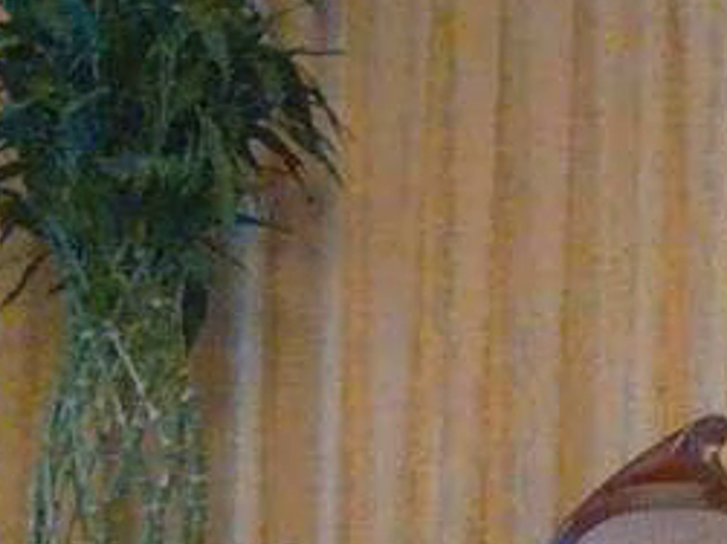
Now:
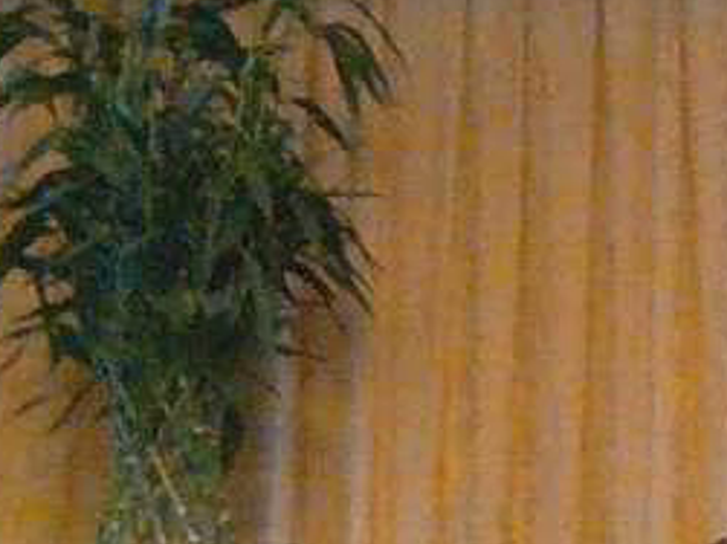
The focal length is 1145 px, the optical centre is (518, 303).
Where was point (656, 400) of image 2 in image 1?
[638, 275]
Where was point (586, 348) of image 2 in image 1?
[567, 221]
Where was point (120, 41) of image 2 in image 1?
out of view
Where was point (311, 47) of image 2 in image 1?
out of view
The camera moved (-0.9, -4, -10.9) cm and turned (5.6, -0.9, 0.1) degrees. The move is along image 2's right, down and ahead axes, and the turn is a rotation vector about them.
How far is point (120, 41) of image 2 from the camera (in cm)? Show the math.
Match in image 1: out of view, so can't triangulate
Estimated depth ≈ 221.9 cm
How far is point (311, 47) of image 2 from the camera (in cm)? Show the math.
Match in image 1: out of view, so can't triangulate
Estimated depth ≈ 287.1 cm
